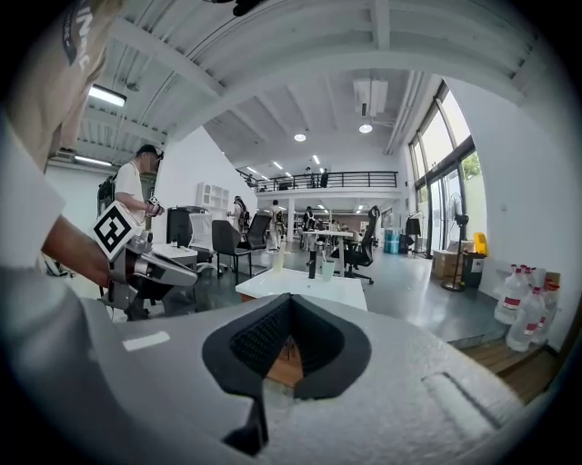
From where this photo was taken, how far away is the surface at (371, 113)? Roughly is fine.
=> About 3.6 metres.
I want to know how far the surface at (264, 220) is from the surface at (371, 113). Roughly is fine.
=> About 5.3 metres.
What distance separates the surface at (394, 282) from the camera? Roughly is fine.
=> About 1.8 metres.
Please determine how far apart the surface at (310, 197) and the surface at (352, 126) are. Roughly is fine.
=> About 3.7 metres.
Tell me if the surface at (264, 220) is nearer to the camera than 1.4 metres. Yes or no?
=> No.
